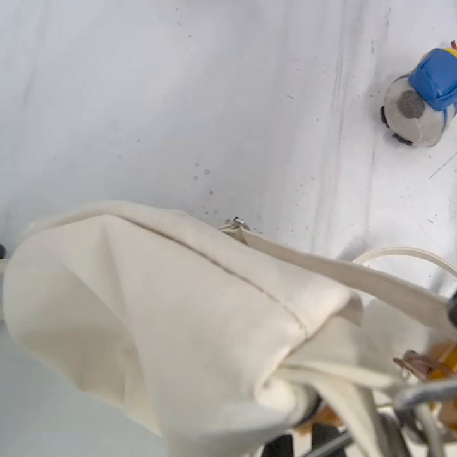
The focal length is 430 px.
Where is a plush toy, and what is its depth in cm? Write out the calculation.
Position in the image: (426, 98)
Opposite edges: (410, 72), (450, 120)
Span in pixels = sqrt((450 - 410)**2 + (120 - 72)**2) = 62 px
Actual span ~ 5.0 cm
Distance from the camera = focal length * actual span / span in pixels = 430 * 5.0 / 62 = 34.7 cm
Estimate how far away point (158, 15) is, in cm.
39.9
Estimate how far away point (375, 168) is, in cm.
37.2
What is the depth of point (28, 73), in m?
0.365
